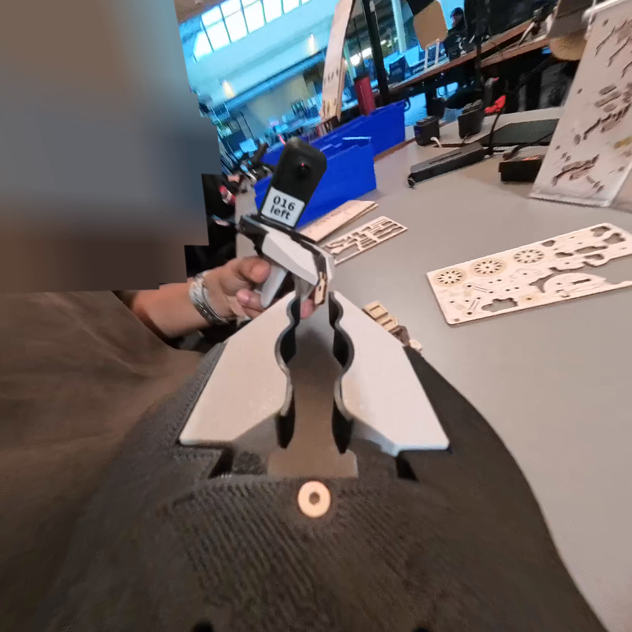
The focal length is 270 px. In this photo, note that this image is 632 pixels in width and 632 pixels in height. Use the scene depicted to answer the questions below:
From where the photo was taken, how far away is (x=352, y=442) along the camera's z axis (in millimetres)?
76

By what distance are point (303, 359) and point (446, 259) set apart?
0.21 m

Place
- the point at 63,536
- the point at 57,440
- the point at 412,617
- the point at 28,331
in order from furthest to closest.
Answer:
the point at 28,331 > the point at 57,440 > the point at 63,536 > the point at 412,617

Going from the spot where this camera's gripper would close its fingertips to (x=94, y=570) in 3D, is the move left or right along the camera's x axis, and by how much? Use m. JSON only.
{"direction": "left", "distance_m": 0.036}

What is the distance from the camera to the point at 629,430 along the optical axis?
0.14 m

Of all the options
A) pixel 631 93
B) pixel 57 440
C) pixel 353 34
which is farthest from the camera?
pixel 353 34

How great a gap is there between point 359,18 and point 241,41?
2.12 metres

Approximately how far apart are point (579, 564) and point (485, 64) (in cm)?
250.8

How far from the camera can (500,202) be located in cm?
36.3

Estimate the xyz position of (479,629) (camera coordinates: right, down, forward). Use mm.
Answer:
(23, 44, 37)

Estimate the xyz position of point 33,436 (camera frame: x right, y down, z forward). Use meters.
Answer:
(-0.165, 0.070, 0.154)

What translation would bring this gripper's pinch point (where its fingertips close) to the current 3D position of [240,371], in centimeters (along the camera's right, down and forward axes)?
(-2.4, 3.2, -7.0)

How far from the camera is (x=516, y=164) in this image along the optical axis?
1.233 ft

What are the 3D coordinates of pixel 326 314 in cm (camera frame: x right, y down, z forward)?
(1.3, -0.2, 33.0)

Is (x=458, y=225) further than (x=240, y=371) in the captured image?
Yes

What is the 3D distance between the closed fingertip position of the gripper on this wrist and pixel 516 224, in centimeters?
30.2

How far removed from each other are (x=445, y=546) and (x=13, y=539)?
0.19 meters

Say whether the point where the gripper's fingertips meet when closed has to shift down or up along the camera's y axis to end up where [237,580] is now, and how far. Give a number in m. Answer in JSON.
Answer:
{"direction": "down", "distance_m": 0.055}

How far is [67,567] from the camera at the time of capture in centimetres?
4.5

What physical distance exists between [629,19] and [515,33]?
2.32m

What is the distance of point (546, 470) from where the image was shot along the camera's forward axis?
14.3cm

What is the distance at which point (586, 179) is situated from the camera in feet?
0.94

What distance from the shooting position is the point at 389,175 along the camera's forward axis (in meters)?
0.65

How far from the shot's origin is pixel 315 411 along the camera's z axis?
0.758 ft

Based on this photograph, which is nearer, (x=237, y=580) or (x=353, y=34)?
(x=237, y=580)

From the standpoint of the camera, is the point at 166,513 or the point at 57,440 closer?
the point at 166,513

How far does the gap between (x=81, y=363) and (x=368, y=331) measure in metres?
0.23
